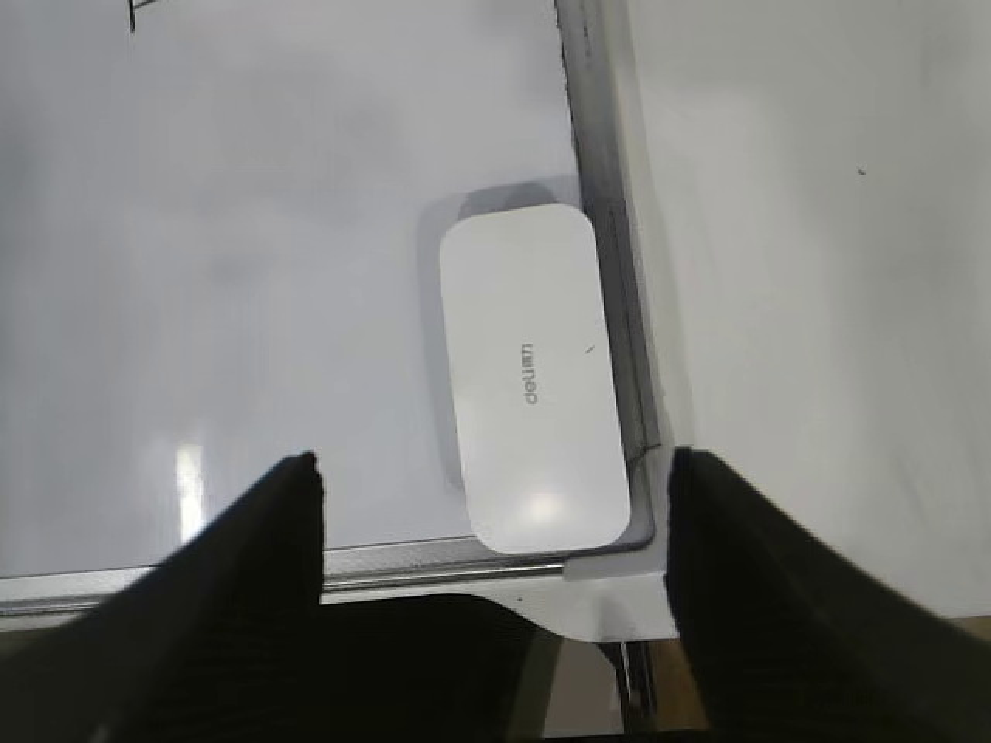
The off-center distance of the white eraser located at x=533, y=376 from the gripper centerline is 1.8 centimetres to the right.
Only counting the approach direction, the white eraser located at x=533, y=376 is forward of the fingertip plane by 15.3 centimetres.
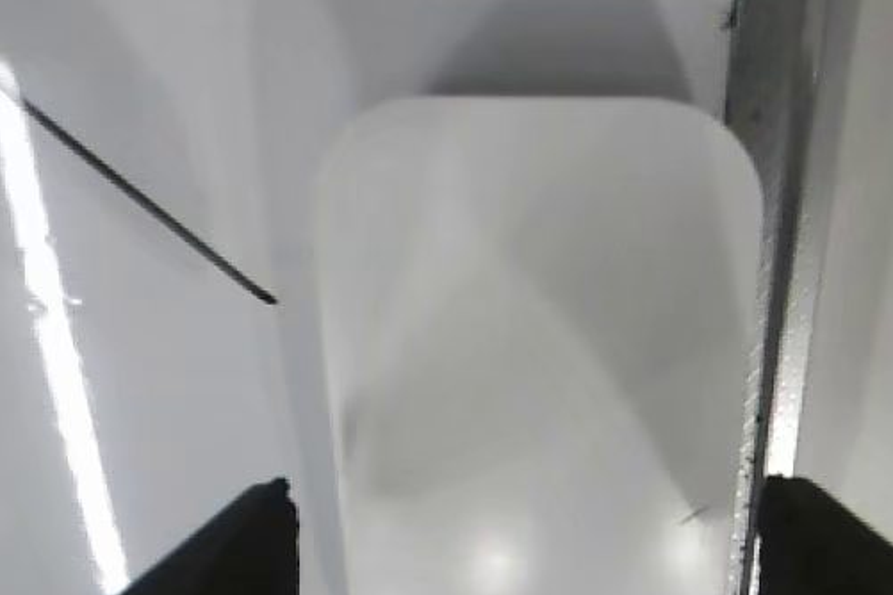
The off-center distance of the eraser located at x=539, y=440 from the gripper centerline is 0.3 centimetres to the right.
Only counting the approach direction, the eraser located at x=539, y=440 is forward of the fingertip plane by 2.1 centimetres.
